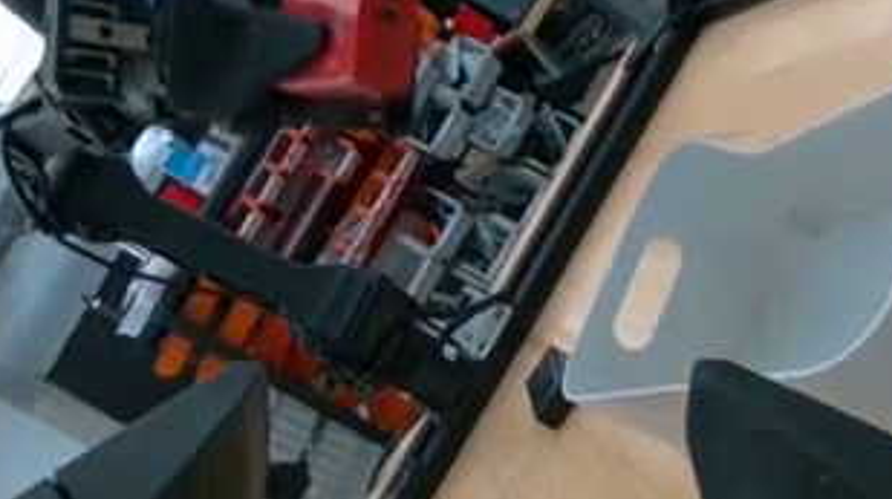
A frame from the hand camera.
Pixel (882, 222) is 0.0 in above the table.
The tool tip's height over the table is 7.8 in.
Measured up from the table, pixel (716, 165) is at 2.5 in.
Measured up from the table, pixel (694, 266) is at 1.8 in.
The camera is 9.0 in above the table.
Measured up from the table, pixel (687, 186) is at 2.6 in.
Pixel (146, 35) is 12.4 in above the table.
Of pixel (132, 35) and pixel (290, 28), pixel (290, 28) is lower.
